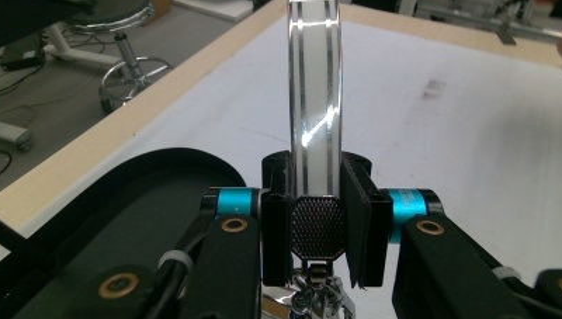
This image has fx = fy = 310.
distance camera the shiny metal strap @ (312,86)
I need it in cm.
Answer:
Close to 8.6 cm.
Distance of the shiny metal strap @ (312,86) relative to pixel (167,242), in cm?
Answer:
Somewhere around 23.4 cm.
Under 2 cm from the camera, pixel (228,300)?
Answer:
no
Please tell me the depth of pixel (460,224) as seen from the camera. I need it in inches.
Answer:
That's 10.9 in.
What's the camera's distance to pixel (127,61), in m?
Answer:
That's 1.275 m.
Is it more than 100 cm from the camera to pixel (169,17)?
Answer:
yes
